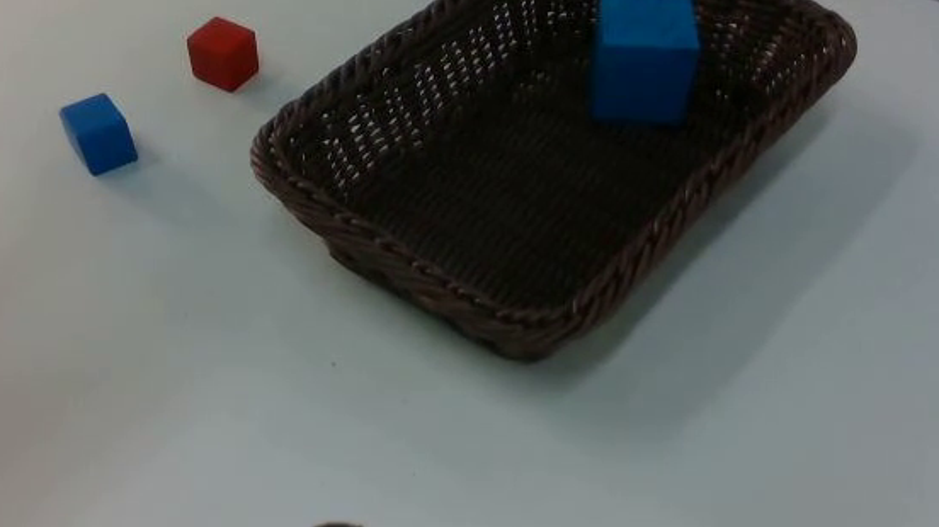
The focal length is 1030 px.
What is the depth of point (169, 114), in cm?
61.6
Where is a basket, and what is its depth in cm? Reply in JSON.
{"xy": [448, 162], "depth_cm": 57.0}
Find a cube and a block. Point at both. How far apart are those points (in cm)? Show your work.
Cube: at (96, 128), depth ≈ 56.4 cm
Block: at (647, 31), depth ≈ 54.6 cm
Difference in the image plane ≈ 29.8 cm
Depth difference = 56.4 − 54.6 = 1.8 cm
Straight-line distance = √(difference in the image plane² + depth difference²) = √(29.8² + 1.8²) = 29.9 cm
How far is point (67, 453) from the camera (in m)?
0.461
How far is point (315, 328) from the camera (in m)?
0.506
